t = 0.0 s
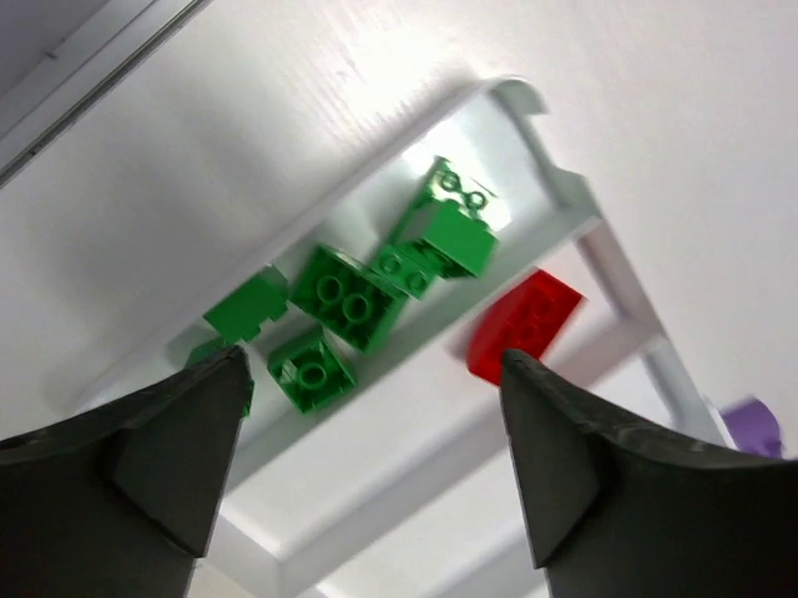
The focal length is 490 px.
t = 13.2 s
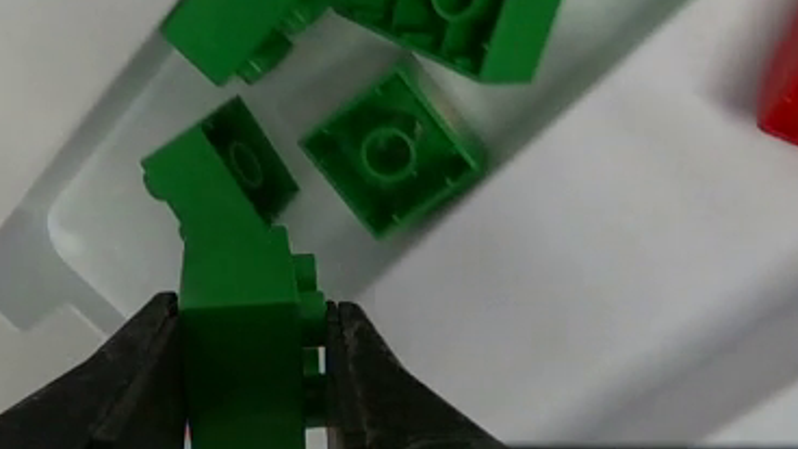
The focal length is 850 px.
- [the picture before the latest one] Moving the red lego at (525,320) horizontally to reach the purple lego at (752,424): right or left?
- Right.
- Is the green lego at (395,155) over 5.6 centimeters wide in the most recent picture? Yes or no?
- No.
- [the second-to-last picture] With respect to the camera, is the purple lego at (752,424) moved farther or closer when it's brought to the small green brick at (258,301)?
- Closer.
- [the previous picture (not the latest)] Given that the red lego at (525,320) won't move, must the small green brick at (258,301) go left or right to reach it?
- Right.
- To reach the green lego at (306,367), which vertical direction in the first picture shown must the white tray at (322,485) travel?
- Up.
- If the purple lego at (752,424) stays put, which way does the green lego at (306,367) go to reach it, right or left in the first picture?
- Right.
